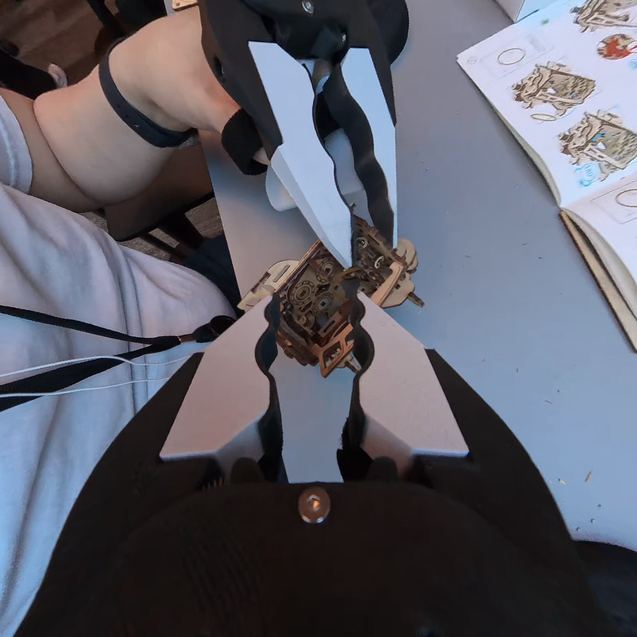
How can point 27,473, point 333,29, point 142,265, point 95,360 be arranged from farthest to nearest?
point 142,265, point 95,360, point 27,473, point 333,29

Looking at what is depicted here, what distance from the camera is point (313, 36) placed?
0.13 metres

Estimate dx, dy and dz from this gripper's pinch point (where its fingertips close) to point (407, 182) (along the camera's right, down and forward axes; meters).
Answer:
(0.074, -0.098, 0.065)

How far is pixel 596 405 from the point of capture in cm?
17.2

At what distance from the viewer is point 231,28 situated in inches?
4.20

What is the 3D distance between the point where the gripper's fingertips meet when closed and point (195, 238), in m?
0.47

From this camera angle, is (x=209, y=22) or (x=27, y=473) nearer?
(x=209, y=22)

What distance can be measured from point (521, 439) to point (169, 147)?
368 millimetres

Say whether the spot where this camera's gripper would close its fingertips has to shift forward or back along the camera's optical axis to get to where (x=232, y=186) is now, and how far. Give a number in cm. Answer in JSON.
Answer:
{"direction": "forward", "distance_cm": 9.9}

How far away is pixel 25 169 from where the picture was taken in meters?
0.26

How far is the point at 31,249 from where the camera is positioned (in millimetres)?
197

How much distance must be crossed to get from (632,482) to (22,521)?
36.0 centimetres

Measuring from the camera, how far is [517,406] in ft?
0.59

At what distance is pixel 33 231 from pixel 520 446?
314 mm

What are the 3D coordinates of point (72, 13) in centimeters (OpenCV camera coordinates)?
(-132.4, -164.1, 143.8)

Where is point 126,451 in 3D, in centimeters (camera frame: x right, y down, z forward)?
(-4.5, 3.1, 6.3)

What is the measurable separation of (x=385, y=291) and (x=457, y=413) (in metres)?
0.09

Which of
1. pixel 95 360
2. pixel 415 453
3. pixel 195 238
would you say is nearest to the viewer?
pixel 415 453

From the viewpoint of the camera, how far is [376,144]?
14.1 cm

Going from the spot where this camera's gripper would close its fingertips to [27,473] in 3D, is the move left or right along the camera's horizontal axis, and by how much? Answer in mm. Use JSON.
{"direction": "left", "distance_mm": 168}

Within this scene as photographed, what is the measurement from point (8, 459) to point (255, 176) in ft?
0.86

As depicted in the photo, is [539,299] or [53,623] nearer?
[53,623]

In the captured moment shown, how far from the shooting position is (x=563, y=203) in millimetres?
189

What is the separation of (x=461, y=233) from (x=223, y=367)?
200 mm

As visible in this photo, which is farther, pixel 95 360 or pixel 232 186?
pixel 232 186

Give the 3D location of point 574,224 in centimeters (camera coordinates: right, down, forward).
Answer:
(17.8, -6.5, 18.6)

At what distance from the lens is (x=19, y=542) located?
0.501 ft
